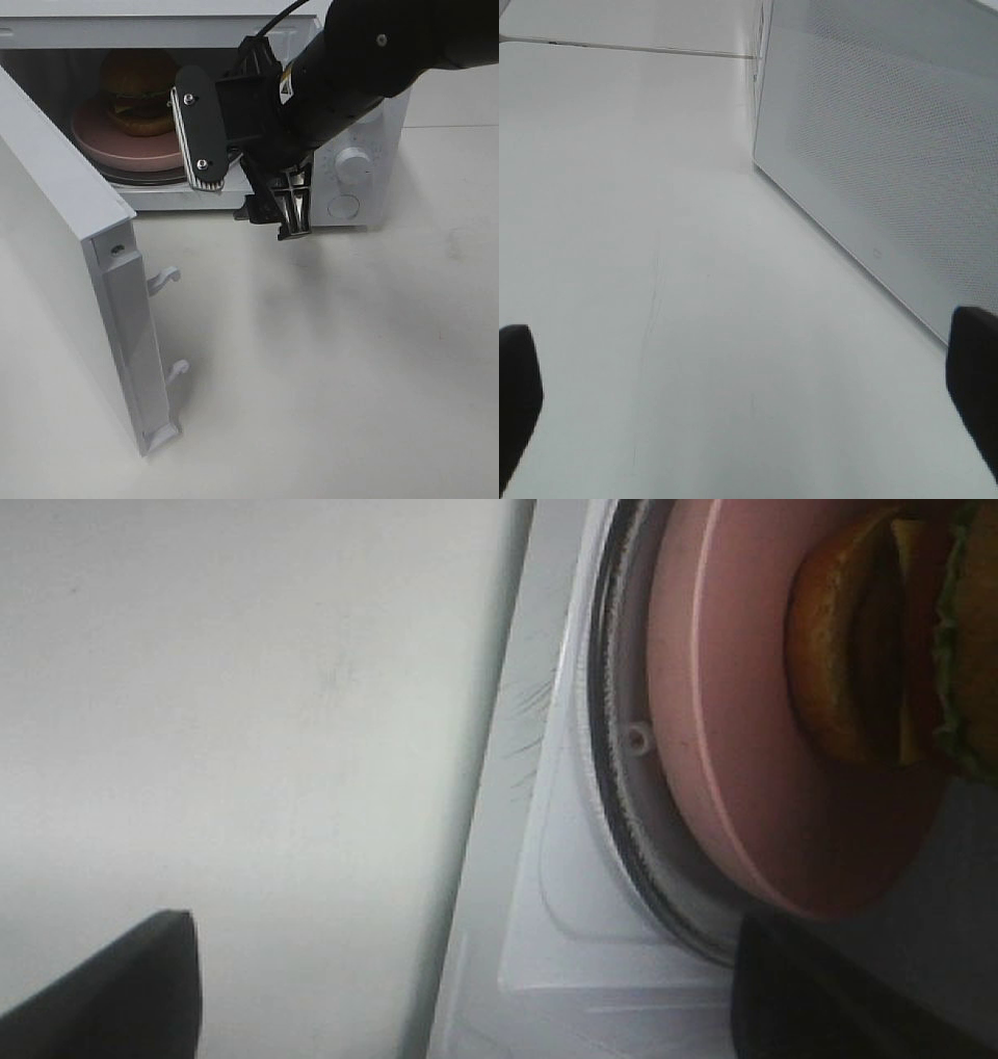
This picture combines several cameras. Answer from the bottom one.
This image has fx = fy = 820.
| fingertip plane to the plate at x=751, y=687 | 20.4 cm |
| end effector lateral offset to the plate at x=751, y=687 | 11.2 cm right |
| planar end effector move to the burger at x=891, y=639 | 16.1 cm right, 0.3 cm up |
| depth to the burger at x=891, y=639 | 31.0 cm |
